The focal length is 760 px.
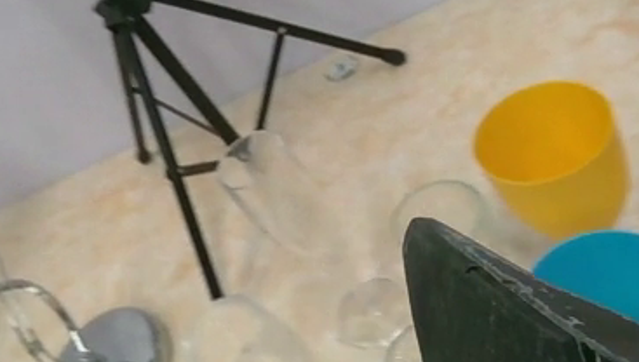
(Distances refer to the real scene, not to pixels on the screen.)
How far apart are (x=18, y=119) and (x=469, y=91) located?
59.2 cm

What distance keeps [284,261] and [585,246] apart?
0.371 meters

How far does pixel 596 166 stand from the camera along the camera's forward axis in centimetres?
45.8

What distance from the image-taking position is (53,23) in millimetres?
881

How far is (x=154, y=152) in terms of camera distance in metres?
0.982

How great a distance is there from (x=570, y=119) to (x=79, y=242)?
639 millimetres

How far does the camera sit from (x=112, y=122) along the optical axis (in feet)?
3.266

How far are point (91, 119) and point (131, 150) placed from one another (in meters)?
0.070

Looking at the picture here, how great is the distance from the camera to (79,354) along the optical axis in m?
0.766

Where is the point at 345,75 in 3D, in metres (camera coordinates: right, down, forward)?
(0.028, -0.125, 0.894)

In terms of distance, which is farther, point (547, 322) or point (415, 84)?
point (415, 84)

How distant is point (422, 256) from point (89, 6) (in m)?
0.813

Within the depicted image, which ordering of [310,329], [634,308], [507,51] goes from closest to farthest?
[634,308] → [310,329] → [507,51]

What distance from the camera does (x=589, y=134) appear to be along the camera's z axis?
0.506m

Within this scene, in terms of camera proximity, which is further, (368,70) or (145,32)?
(368,70)

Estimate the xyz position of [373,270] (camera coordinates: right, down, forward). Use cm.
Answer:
(4.5, 7.9, 69.8)

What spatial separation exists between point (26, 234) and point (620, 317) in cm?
100.7

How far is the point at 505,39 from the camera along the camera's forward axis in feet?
2.656

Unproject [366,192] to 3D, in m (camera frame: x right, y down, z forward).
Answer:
(0.043, 0.010, 0.760)

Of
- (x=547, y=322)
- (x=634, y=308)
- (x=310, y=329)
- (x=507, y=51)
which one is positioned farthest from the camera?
(x=507, y=51)

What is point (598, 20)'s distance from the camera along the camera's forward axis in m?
0.766

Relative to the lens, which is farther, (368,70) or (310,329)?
(368,70)

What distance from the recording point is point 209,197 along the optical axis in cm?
86.8
